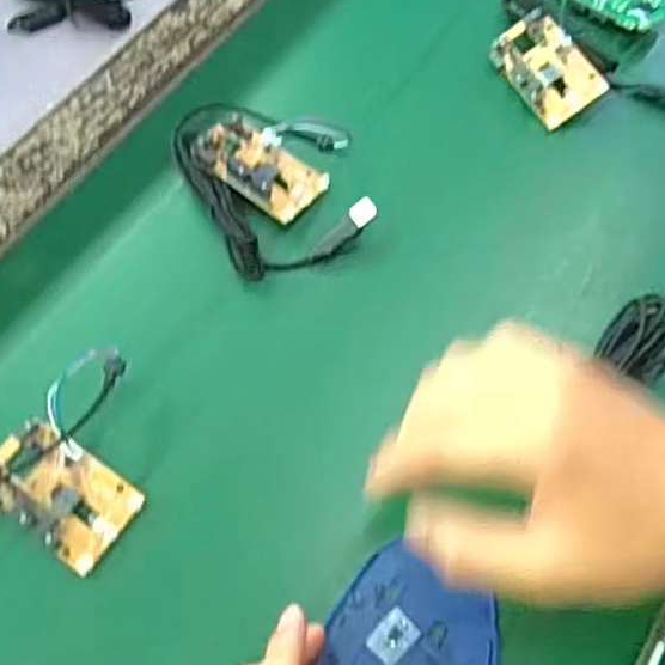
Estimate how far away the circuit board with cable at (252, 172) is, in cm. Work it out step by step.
Opposite edges: (220, 105), (302, 269)
True span ≈ 11.1 cm
Span in the image = √((302 − 220)² + (269 − 105)²) = 183 px
Focal length ≈ 770 px
Depth = focal length × true span ÷ span in the image = 770 × 11.1 ÷ 183 = 46.7 cm
